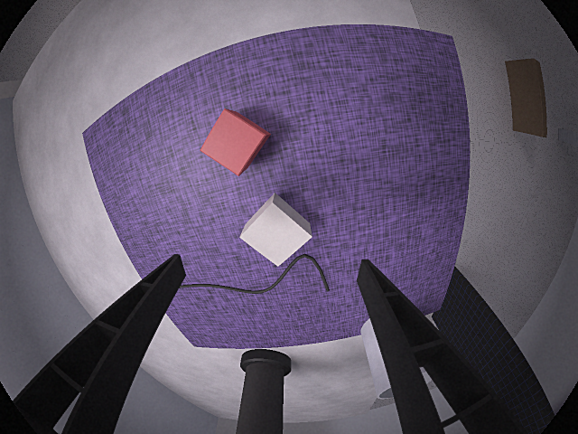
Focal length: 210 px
**Question:** For the TCP to reach the cube near column 234, row 141, what translation is needed in the TCP frame? Report lengths in mm.
**Answer:** 27 mm left, then 59 mm up, then 60 mm forward

**Question:** Looking down the gripper's axis, how far ahead of the tips is the block near column 276, row 231? Report lengths in mm.
**Answer:** 70 mm

**Question:** Still short of the point at column 277, row 155 after the jaws advance 70 mm straight ahead? Write 1 for yes and 0 for no.
**Answer:** 1

**Question:** Which way should the end effector shift to line up with the point at column 457, row 74, left or right?
**Answer:** right

**Question:** In the gripper's own coordinates, how far up or down is the point at column 457, row 74 from its approach axis? Report lengths in mm.
**Answer:** 147 mm up

**Question:** Fingertips to the point at column 199, row 157: how far? Report lengths in mm.
**Answer:** 127 mm

**Question:** Report the depth value at the point at column 457, row 74. Report lengths in mm.
**Answer:** 124 mm

